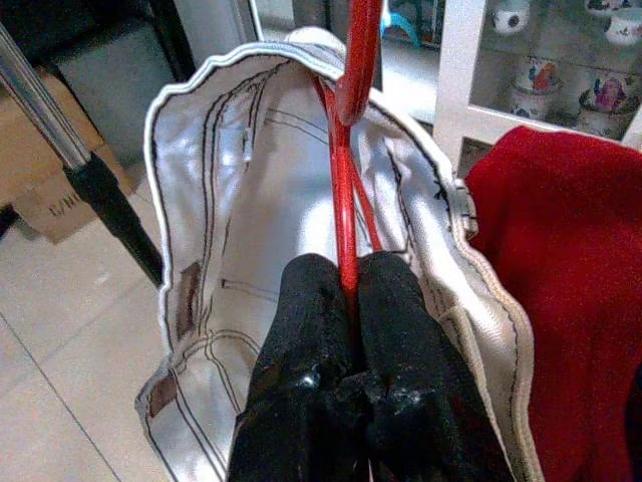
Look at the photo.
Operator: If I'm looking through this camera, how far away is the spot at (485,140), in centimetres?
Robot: I'd say 70.9 cm.
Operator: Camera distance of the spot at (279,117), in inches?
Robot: It's 6.1 in away.
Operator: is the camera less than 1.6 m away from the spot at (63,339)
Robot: yes
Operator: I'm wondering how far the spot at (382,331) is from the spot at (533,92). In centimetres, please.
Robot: Approximately 83.5 cm.
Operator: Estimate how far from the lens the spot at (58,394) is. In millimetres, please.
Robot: 962 mm from the camera.
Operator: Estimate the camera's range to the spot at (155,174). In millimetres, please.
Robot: 156 mm from the camera.
